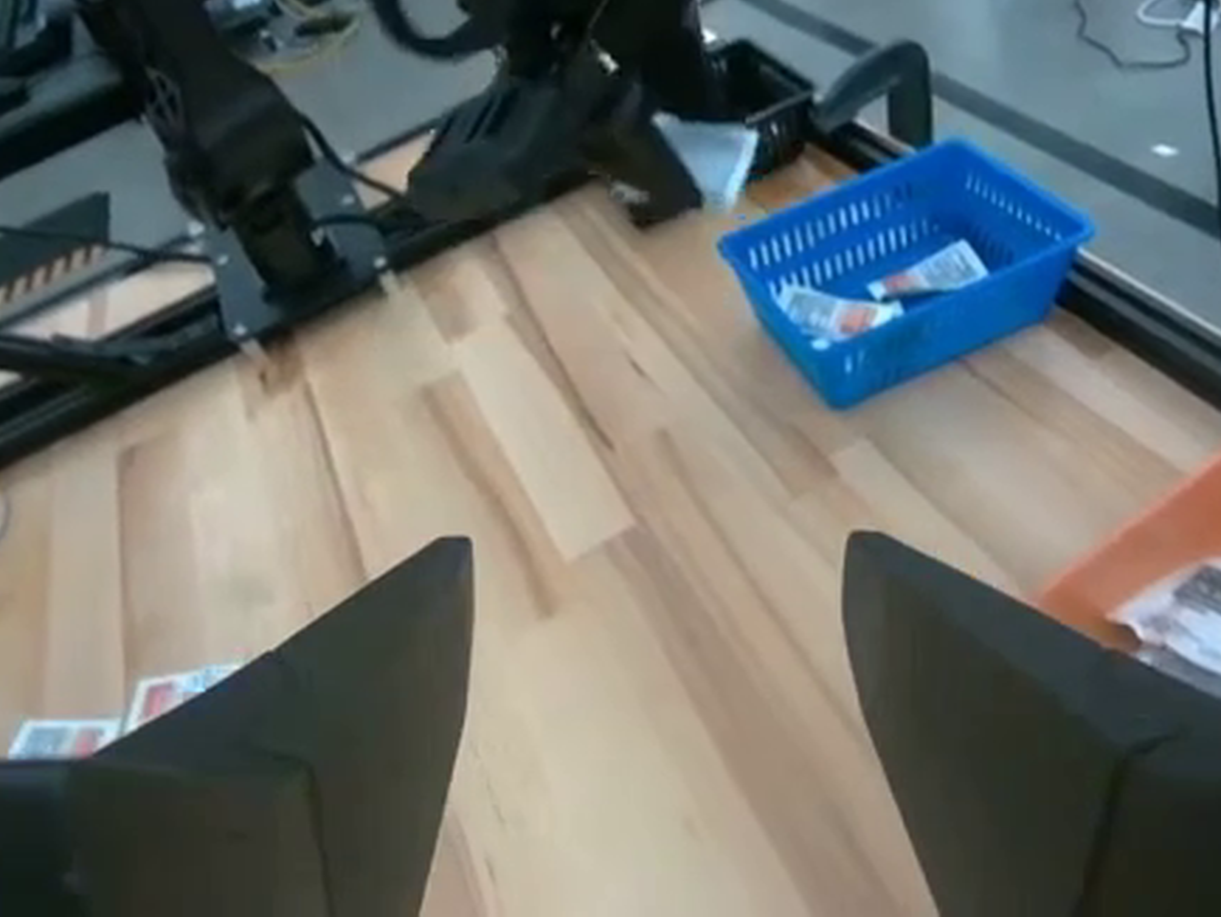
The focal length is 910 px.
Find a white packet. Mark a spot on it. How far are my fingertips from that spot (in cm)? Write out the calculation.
Where the fingertips would meet: pixel (668, 571), depth: about 10.9 cm
White packet: pixel (946, 260), depth: about 51.2 cm
Forward = object depth - fingertip depth = 51.2 - 10.9 = 40.3 cm
Right of the fingertips: about 19.7 cm
Down from the fingertips: about -10.7 cm
Total distance = sqrt(forward^2 + right^2 + down^2) = sqrt(40.3^2 + 19.7^2 + (-10.7)^2) = 46.1 cm
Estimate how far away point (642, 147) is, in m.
0.320
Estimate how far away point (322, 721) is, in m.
0.062
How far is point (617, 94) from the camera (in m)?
0.292
